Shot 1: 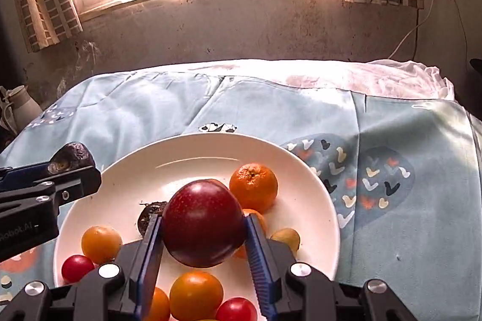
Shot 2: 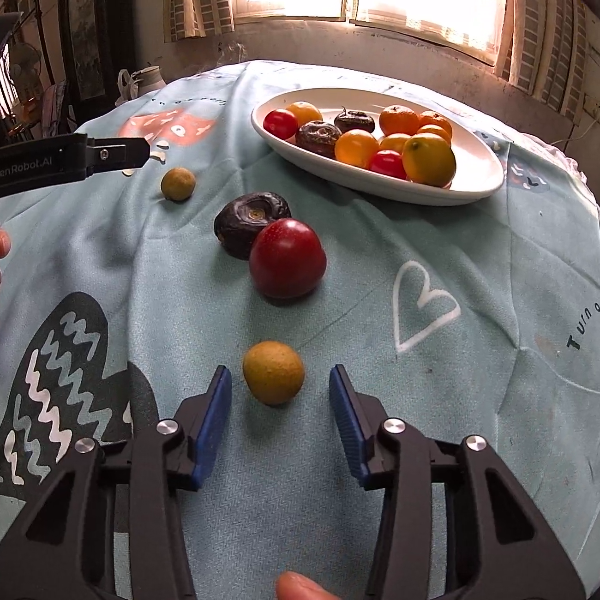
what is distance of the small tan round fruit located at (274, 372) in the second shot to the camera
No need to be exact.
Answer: Estimated at 11 cm.
